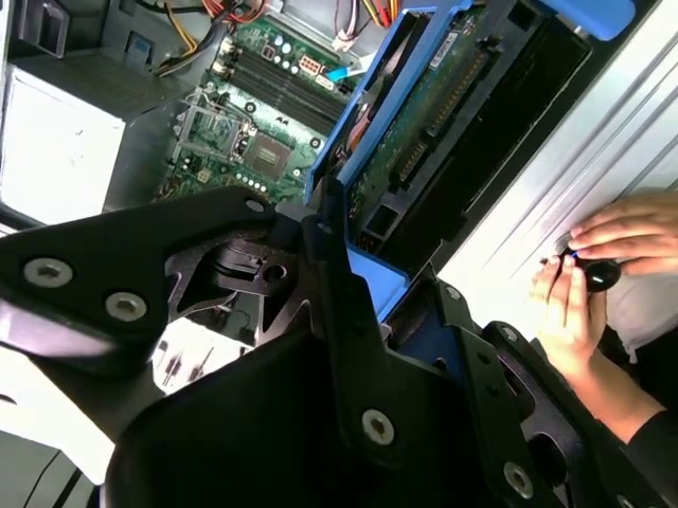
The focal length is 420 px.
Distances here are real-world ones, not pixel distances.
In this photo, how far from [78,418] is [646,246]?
53.1 centimetres

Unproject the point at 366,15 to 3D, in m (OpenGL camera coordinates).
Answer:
(0.027, 0.224, -0.393)

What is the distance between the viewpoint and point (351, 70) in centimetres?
36.3

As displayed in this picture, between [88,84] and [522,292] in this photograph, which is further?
[522,292]

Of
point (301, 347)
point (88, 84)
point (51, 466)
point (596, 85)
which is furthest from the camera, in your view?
point (51, 466)

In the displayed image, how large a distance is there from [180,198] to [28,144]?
297mm

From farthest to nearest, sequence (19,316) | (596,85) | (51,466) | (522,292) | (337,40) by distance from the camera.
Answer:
1. (51,466)
2. (522,292)
3. (596,85)
4. (337,40)
5. (19,316)

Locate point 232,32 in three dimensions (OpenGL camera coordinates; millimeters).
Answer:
(-100, 209, -395)

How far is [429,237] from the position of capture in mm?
133

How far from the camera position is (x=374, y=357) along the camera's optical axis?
3.11 inches

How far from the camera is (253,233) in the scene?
105 millimetres

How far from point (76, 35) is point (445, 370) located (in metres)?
0.44

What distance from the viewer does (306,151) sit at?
1.493 feet

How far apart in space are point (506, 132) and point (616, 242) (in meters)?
0.42

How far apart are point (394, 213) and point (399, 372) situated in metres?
0.06

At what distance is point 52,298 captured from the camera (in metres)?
0.06

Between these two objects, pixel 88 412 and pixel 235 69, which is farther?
pixel 235 69

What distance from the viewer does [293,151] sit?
1.490 feet

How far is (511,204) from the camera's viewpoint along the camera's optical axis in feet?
1.62

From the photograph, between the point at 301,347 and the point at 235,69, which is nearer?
the point at 301,347

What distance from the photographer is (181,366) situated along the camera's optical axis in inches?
24.77

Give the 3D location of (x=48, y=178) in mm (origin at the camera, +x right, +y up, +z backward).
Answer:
(-227, 58, -324)

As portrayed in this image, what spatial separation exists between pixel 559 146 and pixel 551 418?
435 mm
